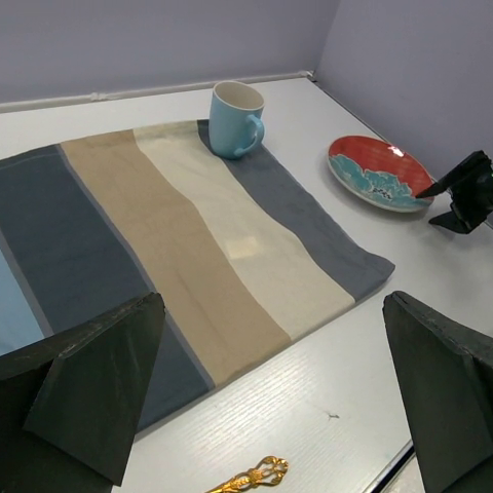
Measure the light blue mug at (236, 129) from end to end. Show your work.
True size ~ 12.1 cm
Edge pixels: (236, 81), (236, 158)
Apparent size = 158 - 81 = 77 px
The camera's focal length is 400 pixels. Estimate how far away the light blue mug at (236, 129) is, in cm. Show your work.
Depth = focal length * true size / apparent size = 400 * 12.1 / 77 = 62.9 cm
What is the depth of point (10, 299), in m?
0.40
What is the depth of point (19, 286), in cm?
41.5
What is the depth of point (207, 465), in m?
0.37
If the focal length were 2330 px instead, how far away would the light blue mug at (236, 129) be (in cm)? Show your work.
Depth = focal length * true size / apparent size = 2330 * 12.1 / 77 = 366.1 cm
